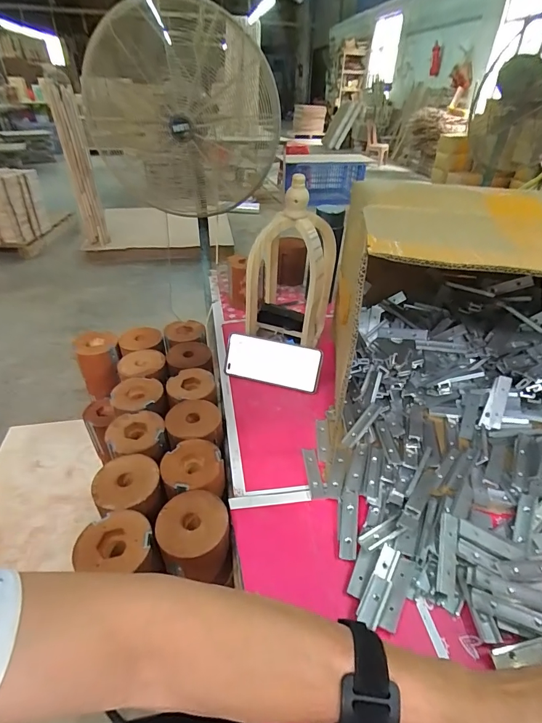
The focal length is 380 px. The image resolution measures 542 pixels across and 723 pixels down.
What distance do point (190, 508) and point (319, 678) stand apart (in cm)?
24.0

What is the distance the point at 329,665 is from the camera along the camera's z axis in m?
0.237

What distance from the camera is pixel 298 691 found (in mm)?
223

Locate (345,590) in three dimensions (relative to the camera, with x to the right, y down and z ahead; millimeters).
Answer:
(77, 237, 393)

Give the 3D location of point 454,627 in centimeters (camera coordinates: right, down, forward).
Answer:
(18.0, 26.1, 37.5)

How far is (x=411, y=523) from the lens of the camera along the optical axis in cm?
43.8

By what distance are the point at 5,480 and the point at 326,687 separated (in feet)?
2.743

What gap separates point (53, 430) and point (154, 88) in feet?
3.146

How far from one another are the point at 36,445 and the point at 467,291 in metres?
0.964

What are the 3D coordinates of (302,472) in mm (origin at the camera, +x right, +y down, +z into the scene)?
(43, 149, 515)

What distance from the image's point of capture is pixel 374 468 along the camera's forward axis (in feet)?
1.626

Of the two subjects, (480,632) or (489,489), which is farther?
(489,489)

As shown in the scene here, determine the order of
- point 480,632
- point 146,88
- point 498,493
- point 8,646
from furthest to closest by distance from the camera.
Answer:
point 146,88
point 498,493
point 480,632
point 8,646

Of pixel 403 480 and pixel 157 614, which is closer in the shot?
pixel 157 614

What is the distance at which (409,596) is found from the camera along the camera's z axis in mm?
392

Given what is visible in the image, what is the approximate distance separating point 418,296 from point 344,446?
31.9 centimetres

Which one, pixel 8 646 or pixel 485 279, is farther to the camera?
pixel 485 279

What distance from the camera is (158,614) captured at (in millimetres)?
221

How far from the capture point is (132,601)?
22.4cm

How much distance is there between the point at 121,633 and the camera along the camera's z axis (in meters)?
0.212

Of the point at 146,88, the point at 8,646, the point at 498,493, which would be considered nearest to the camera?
the point at 8,646

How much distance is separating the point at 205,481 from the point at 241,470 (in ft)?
0.205

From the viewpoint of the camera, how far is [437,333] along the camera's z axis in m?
0.644
